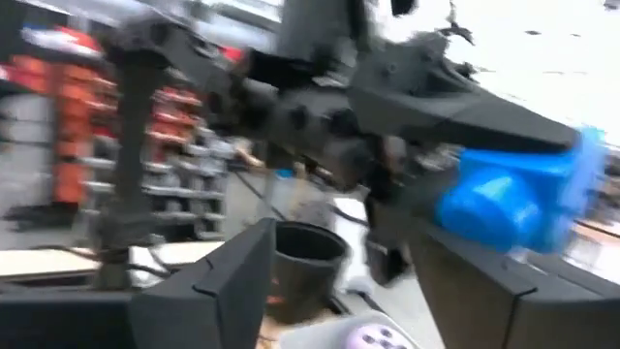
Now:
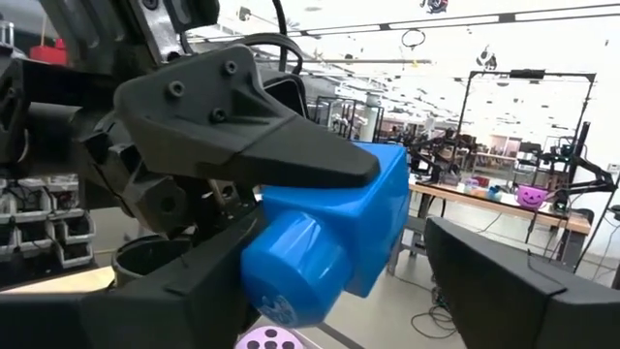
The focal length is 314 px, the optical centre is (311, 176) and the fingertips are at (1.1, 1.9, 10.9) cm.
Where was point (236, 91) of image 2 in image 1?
[431, 72]
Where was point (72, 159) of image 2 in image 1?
[265, 127]
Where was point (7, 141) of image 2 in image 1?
[231, 107]
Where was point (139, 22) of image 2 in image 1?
[365, 14]
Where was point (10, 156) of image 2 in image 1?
[229, 119]
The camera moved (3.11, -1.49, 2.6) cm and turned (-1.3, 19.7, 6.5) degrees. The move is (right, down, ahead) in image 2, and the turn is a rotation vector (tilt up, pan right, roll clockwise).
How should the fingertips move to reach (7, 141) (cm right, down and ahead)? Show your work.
In image 1: (231, 107)
Lens distortion: small
Corrected for the turn = (231, 107) rotated by (1.3, -19.7, -6.5) degrees = (89, 105)
Disparity in x = 89 - 7 = 82 px
Pixels from centre = 89 - 311 = -222 px
Depth = (focal length * move right - pixels from centre * move ahead) / disparity = (314 * 3.11 - (-222) * 2.6) / 82 = (976.54 - (-577.2)) / 82 = 1553.74 / 82 = 18.9 cm
Right of the camera: about -18.6 cm
Down from the camera: about -2.1 cm
From the fingertips = (right, down, depth) - fingertips = (-18.6, -2.1, 18.9) - (1.1, 1.9, 10.9) = (-19.7, -4.0, 8.0) cm
Would the fingertips close on that exact spot? no
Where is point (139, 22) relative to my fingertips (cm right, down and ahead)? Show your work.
In image 1: (365, 14)
Lens distortion: small
Corrected for the turn = (365, 14) rotated by (1.3, -19.7, -6.5) degrees = (236, 4)
Disparity in x = 236 - 139 = 97 px
Pixels from centre = 236 - 311 = -75 px
Depth = (focal length * move right - pixels from centre * move ahead) / disparity = (314 * 3.11 - (-75) * 2.6) / 97 = (976.54 - (-195)) / 97 = 1171.54 / 97 = 12.1 cm
Right of the camera = (x - centre x) * depth / focal length = (139 - 311) * 12.1 / 314 = -6.6 cm
Down from the camera = (y - centre y) * depth / focal length = (22 - 176) * 12.1 / 314 = -5.9 cm
From the fingertips = (right, down, depth) - fingertips = (-6.6, -5.9, 12.1) - (1.1, 1.9, 10.9) = (-7.7, -7.8, 1.2) cm
Would the fingertips close on that exact spot? no
